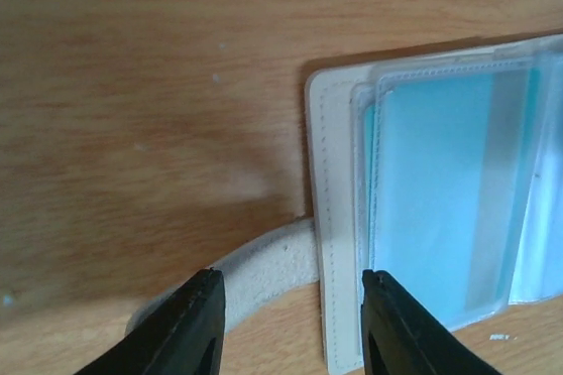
### What would it take, sideways and vertically, for the arm to point at the teal card at pixel (435, 206)? (in centimeters) Just the number. Count right and down as positive.
+4.3, -0.4

### Distance the end effector must still advance to draw even with the teal card at pixel (435, 206)? (in centimeters) Just the number.
3.1

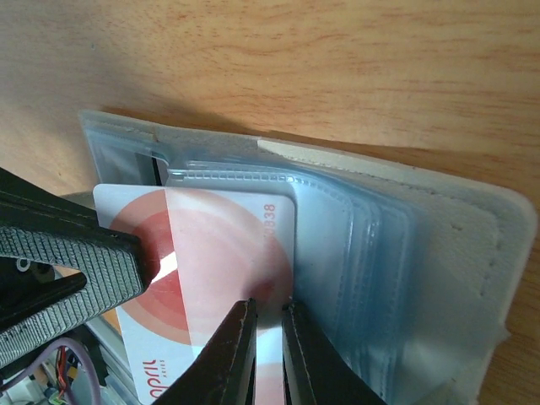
### What would it take, sideways and vertically, for the arm to point at the red circle at pixel (211, 245)? (in centimeters) Just the number. Count right and down as positive.
-1.6, -2.3

